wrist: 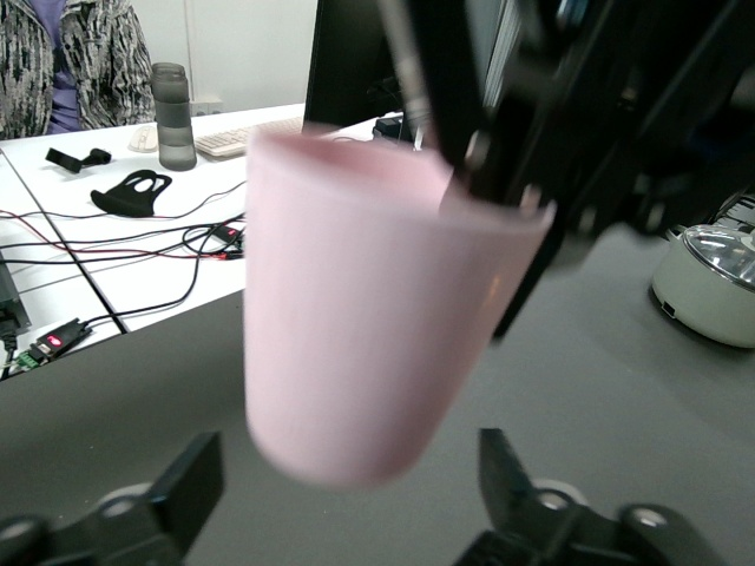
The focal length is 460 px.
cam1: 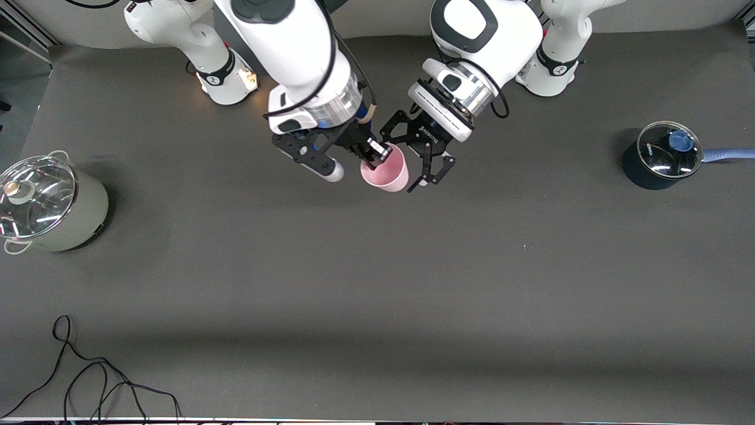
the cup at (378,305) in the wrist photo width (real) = 8.7 cm.
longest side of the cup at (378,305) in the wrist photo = 13.9 cm.
